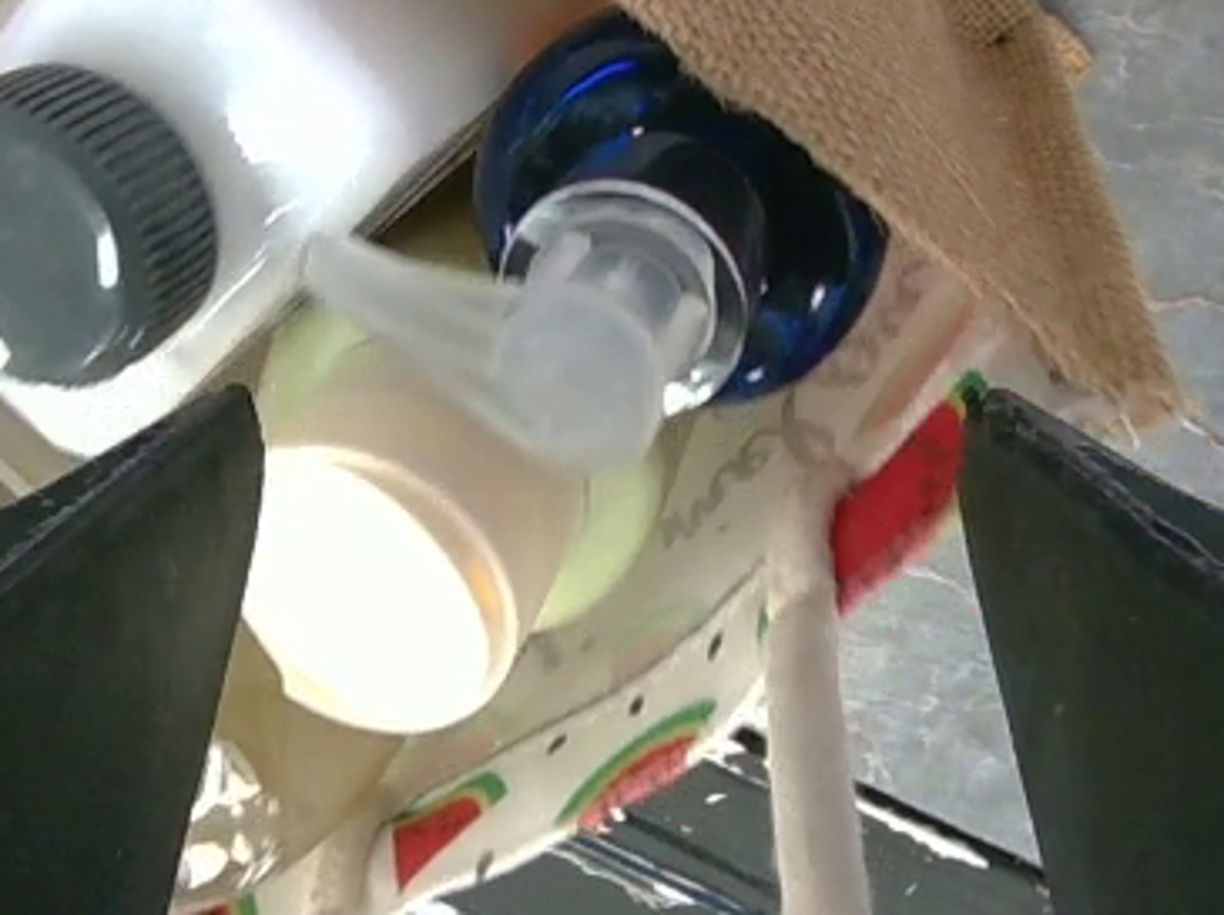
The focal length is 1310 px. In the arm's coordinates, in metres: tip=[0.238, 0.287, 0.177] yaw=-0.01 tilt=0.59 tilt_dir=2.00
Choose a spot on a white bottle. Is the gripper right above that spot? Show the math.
White bottle: at (280, 25)
Spot straight below the gripper: (801, 120)
Offset right in the picture: about -0.036 m
Offset up in the picture: about 0.045 m
Picture right, in the arm's axes = (cos(yaw), sin(yaw)) = (cos(-0.01), sin(-0.01)) = (1.000, -0.010)
Picture up, in the arm's axes = (-sin(yaw), cos(yaw)) = (0.010, 1.000)
Move = offset right * picture right + offset up * picture up = -0.036 * (1.000, -0.010) + 0.045 * (0.010, 1.000) = (-0.036, 0.045) m
New position = tip + move = (0.238, 0.287) + (-0.036, 0.045) = (0.202, 0.332) m
Length of the move = sqrt((-0.036)^2 + 0.045^2) = 0.058 m
Lined up (within 0.02 m)? 0.058 >= 0.02, so no
